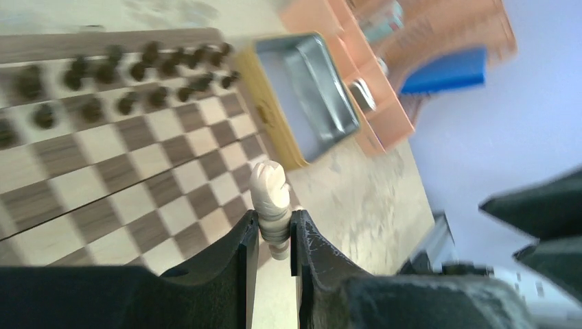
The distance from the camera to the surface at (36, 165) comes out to twenty-two centimetres.
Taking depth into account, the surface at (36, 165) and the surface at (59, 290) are twenty-five centimetres apart.
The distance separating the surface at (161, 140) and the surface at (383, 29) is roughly fifty-three centimetres.
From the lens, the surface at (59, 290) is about three centimetres away.
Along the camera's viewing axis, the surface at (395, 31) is sixty-two centimetres out.
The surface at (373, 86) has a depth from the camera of fifty-seven centimetres.
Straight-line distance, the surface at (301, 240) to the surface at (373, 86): fifty-three centimetres.
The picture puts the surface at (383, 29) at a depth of sixty-two centimetres.
